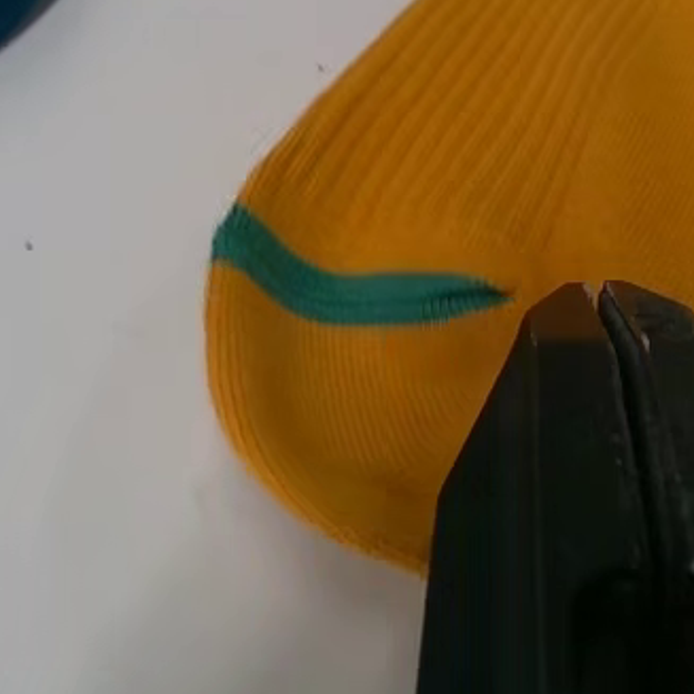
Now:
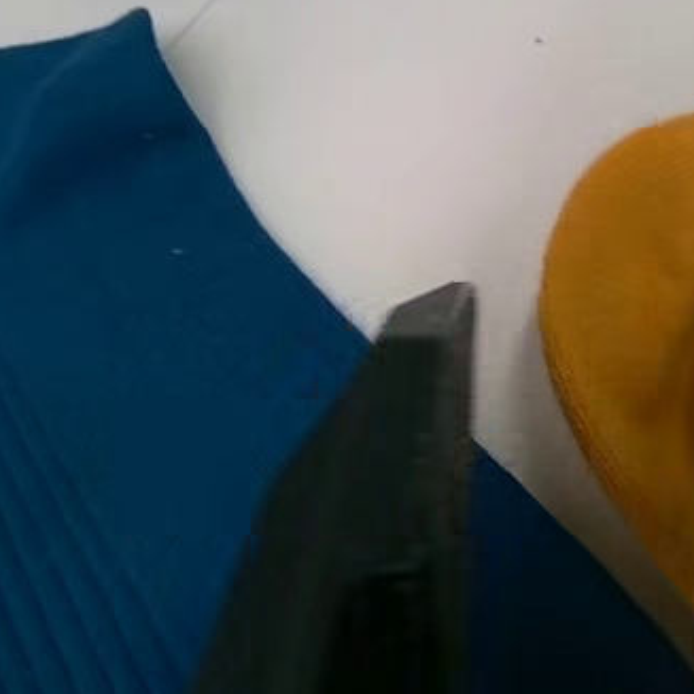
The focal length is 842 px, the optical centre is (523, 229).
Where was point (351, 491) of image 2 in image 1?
on the gripper
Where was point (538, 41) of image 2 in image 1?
out of view
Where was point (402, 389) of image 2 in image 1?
on the gripper
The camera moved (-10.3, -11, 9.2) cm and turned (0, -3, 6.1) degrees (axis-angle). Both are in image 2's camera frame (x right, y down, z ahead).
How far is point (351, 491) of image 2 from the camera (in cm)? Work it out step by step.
Same point in image 1: it moves with the camera, so can't triangulate
Depth ≈ 6.3 cm
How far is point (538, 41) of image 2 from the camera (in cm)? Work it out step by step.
Same point in image 1: out of view, so can't triangulate
Depth ≈ 15.4 cm
